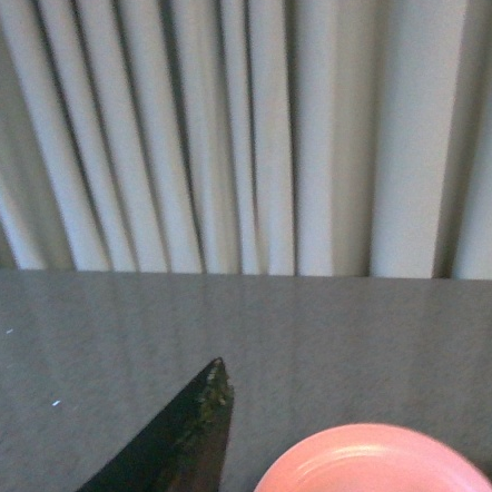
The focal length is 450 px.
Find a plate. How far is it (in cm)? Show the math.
Position in the image: (362, 475)
Endpoints: (263, 477), (485, 477)
Apparent size = 485 - 263 = 222 px
True size ≈ 17.1 cm
Distance from the camera = focal length × true size / apparent size = 450 × 17.1 / 222 = 34.7 cm
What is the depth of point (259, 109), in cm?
54.6
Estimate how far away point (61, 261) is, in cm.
68.9
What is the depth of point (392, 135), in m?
0.57
